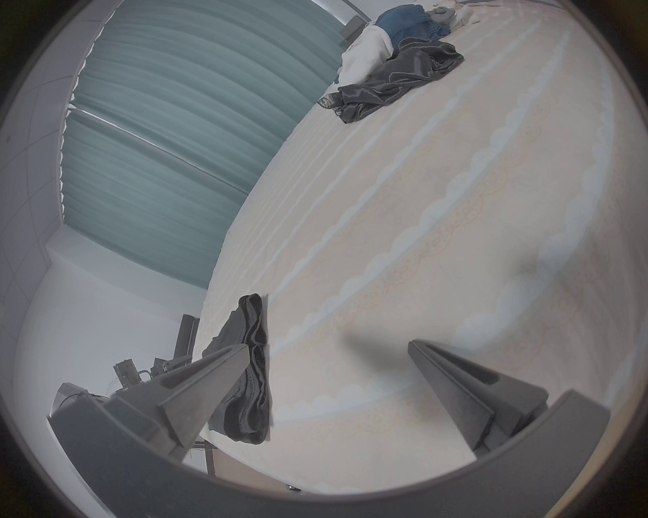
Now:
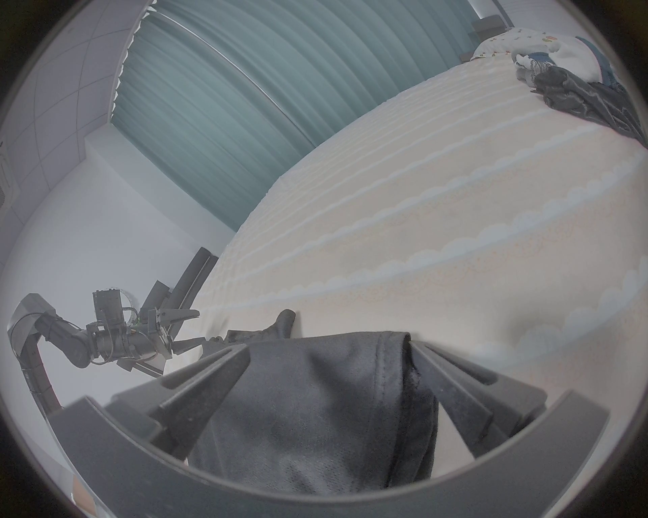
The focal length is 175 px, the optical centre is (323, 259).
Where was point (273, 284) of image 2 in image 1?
[230, 306]
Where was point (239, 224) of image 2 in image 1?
[207, 281]
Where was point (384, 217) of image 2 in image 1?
[261, 251]
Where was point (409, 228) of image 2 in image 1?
[266, 253]
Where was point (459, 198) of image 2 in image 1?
[280, 231]
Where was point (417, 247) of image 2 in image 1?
[267, 261]
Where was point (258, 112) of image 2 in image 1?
[190, 181]
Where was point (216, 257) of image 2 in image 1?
[198, 318]
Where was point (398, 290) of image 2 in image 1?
[261, 282]
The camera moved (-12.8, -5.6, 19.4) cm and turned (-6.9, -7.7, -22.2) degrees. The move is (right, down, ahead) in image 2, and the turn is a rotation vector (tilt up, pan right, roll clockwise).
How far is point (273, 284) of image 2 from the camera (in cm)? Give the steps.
Same point in image 1: (230, 306)
Lens distortion: too large to triangulate
Estimated depth ≈ 26.2 cm
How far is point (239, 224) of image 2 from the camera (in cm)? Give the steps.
Same point in image 1: (207, 281)
Lens distortion: too large to triangulate
Estimated depth ≈ 217.7 cm
